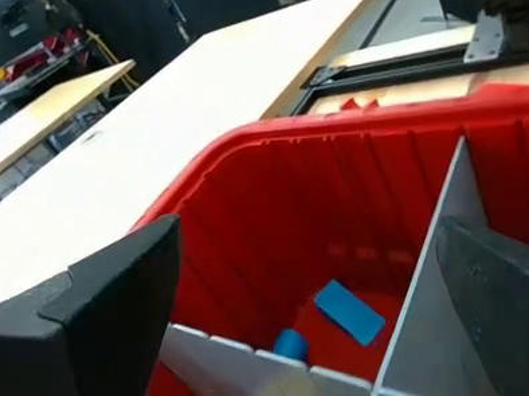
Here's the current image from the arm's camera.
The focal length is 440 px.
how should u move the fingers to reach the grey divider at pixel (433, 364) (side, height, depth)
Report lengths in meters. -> 0.068 m right, 0.110 m down, 0.066 m forward
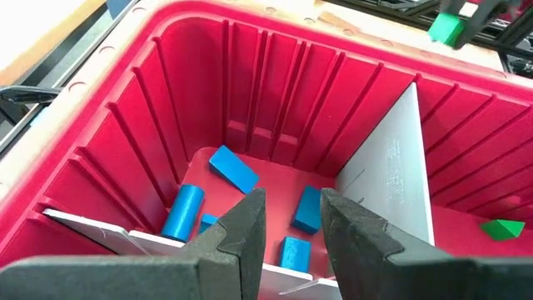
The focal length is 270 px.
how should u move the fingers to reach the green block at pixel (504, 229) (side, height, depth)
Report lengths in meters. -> 0.299 m right, 0.160 m down, 0.200 m forward
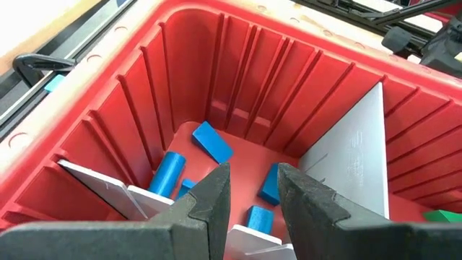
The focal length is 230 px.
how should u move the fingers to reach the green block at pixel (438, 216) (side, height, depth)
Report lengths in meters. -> 0.302 m right, 0.185 m down, 0.192 m forward
